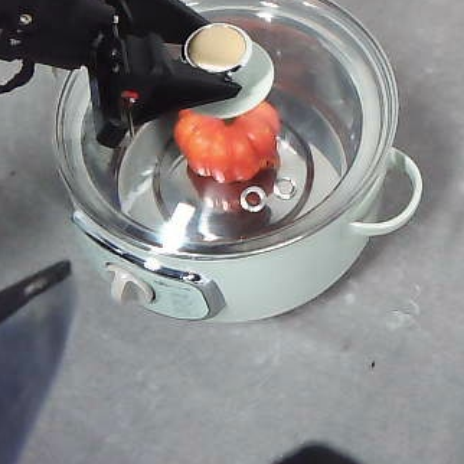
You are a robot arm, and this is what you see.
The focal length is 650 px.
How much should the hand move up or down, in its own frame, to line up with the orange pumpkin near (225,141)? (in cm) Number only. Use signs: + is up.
-9.2
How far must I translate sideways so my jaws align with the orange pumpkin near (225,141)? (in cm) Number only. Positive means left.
5.8
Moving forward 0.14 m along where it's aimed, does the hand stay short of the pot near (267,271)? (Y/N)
Y
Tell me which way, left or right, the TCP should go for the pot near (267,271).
left
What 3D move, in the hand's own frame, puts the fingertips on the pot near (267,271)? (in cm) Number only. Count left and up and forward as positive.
2.4, -15.5, 25.5
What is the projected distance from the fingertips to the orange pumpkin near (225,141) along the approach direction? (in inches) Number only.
13.1
